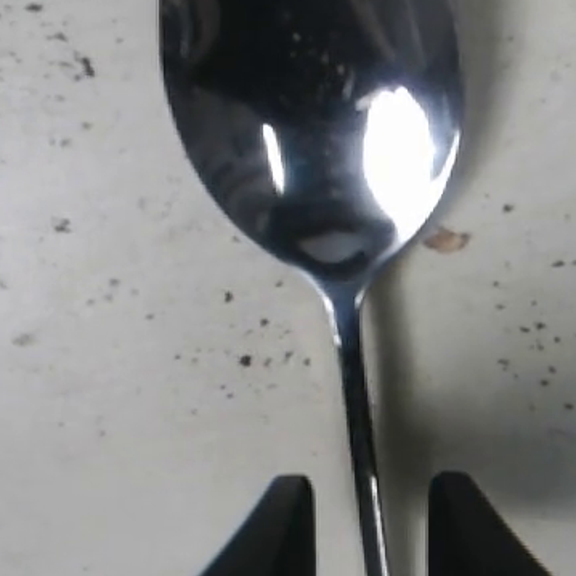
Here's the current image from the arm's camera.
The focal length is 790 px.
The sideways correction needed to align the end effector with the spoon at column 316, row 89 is 0.7 cm left.
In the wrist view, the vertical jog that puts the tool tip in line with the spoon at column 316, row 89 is 6.5 cm up.
